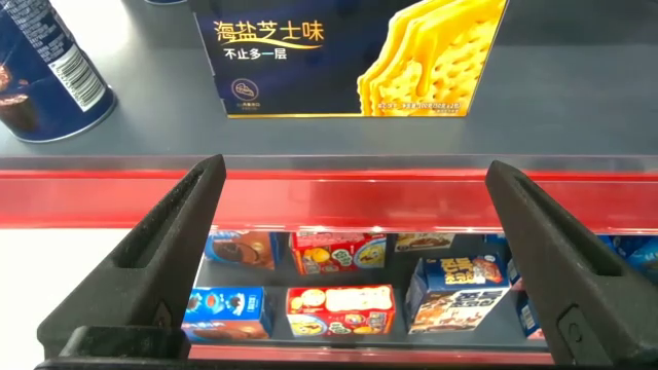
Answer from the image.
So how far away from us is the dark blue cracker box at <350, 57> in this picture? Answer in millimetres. 187
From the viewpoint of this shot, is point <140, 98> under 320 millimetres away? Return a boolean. true
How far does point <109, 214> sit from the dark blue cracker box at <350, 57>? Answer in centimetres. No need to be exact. 18
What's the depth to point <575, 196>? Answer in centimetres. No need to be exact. 20
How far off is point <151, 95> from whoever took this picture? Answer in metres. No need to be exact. 0.24
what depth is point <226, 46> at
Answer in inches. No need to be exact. 7
